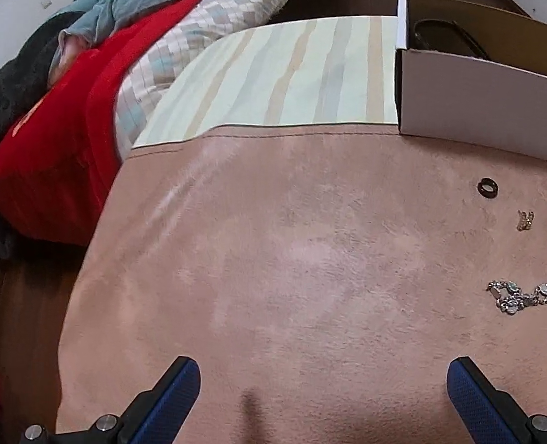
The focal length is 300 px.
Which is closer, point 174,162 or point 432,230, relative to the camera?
point 432,230

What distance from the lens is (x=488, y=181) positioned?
0.15m

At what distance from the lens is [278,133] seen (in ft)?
0.73

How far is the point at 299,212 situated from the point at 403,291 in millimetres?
77

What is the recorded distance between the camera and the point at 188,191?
0.22 m

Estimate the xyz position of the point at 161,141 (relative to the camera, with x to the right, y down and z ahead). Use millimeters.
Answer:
(-108, -79, 267)

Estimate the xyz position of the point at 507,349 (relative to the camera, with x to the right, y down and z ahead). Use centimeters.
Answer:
(11.5, 6.0, 10.6)

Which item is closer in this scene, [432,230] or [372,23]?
[432,230]

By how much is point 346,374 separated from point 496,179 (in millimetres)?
150

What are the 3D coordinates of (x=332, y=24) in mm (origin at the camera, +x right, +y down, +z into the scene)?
(58, -244, 305)

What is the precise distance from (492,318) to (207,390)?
0.16 m

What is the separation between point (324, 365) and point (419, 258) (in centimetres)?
7.5

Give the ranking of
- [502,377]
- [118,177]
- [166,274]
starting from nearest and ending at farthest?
1. [502,377]
2. [166,274]
3. [118,177]

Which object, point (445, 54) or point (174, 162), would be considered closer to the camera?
point (445, 54)

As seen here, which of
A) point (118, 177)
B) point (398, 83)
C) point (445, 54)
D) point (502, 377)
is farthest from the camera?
point (118, 177)

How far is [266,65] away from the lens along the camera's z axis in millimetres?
284

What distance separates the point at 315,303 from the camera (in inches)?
5.95

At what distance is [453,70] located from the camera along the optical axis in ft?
0.42

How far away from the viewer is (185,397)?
9.4cm

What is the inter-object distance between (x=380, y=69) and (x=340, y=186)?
0.14m

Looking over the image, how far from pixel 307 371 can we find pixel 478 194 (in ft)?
0.47

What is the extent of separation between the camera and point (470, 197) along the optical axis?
15.2 cm

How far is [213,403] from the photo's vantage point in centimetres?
14.0
